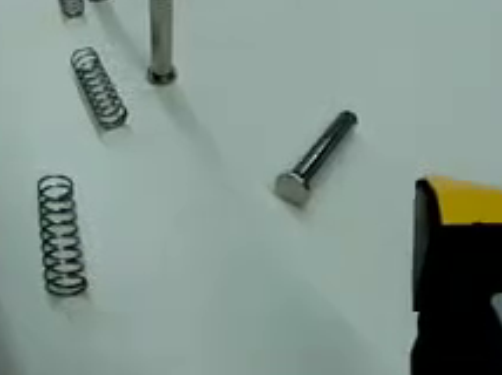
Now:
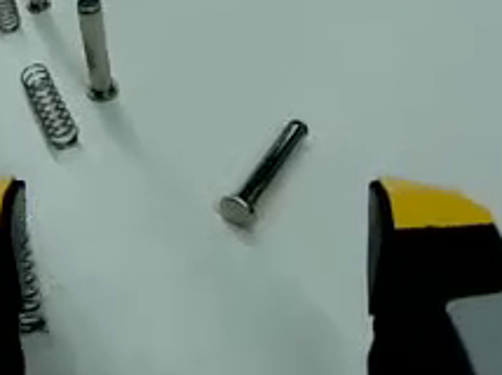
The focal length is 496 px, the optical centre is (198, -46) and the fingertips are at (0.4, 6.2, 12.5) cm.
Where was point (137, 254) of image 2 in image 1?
[188, 230]
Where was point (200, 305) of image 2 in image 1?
[250, 282]
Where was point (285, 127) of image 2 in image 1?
[337, 116]
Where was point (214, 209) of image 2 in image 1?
[269, 188]
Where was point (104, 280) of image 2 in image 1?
[149, 257]
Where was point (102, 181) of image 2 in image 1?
[152, 161]
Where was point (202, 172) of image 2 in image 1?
[258, 155]
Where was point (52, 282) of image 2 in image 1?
[98, 256]
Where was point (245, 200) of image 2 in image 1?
[301, 176]
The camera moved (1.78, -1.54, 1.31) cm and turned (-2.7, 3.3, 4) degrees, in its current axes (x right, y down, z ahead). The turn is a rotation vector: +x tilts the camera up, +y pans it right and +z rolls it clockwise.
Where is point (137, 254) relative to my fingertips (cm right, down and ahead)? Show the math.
Match in image 1: (188, 230)
Lens distortion: too large to triangulate
Estimated depth ≈ 17.0 cm
Right of the camera ≈ -2.4 cm
Down from the camera ≈ 11.9 cm
From the fingertips = (right, down, depth) − fingertips = (-2.4, 11.9, 17.0) − (0.4, 6.2, 12.5) = (-2.8, 5.7, 4.5) cm
Between the fingers? no
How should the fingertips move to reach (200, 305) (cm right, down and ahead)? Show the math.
Match in image 1: (250, 282)
Lens distortion: too large to triangulate
Estimated depth ≈ 15.0 cm
Right of the camera ≈ 0.1 cm
Down from the camera ≈ 13.0 cm
From the fingertips = (right, down, depth) − fingertips = (0.1, 13.0, 15.0) − (0.4, 6.2, 12.5) = (-0.3, 6.8, 2.5) cm
Between the fingers? no
